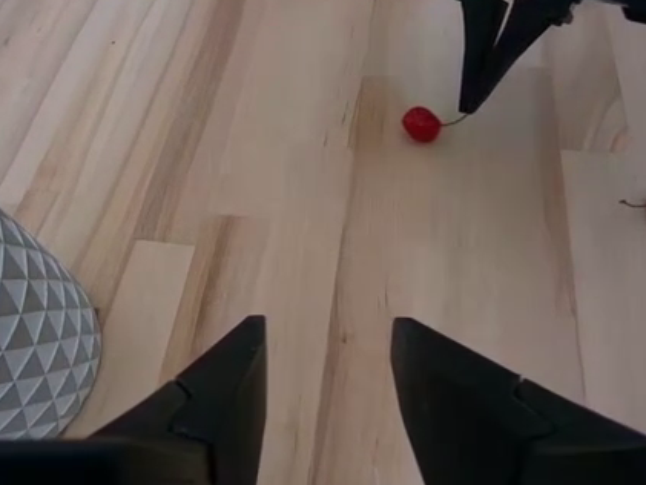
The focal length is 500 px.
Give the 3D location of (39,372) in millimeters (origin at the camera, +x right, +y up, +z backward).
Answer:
(-133, -61, -220)

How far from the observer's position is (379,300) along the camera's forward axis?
0.299m

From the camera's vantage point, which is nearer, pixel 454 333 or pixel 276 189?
pixel 454 333

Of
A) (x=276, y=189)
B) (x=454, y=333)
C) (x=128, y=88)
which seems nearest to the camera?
(x=454, y=333)

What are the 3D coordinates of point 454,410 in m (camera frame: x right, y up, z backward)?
(0.020, -0.026, -0.077)

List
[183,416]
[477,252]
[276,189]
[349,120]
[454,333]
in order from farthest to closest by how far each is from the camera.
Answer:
[349,120] → [276,189] → [477,252] → [454,333] → [183,416]

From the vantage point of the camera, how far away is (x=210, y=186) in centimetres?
34.5

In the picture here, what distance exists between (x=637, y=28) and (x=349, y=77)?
230 mm

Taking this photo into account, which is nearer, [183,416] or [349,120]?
[183,416]

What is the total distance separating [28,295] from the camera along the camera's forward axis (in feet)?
0.688

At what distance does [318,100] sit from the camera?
1.255ft

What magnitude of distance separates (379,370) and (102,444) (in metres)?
0.255

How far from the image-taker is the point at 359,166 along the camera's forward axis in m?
0.350

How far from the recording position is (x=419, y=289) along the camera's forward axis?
30.3cm

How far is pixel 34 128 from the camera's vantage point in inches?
14.85

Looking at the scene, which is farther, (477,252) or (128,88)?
(128,88)

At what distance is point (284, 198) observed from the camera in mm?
338

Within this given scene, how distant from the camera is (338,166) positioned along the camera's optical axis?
350mm

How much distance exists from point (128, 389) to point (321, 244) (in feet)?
0.475

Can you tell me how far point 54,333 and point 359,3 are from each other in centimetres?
36.4

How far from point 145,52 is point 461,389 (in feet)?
1.394

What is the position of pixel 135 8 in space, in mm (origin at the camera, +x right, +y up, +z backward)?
(-173, 215, -448)

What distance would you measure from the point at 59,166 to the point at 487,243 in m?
0.306
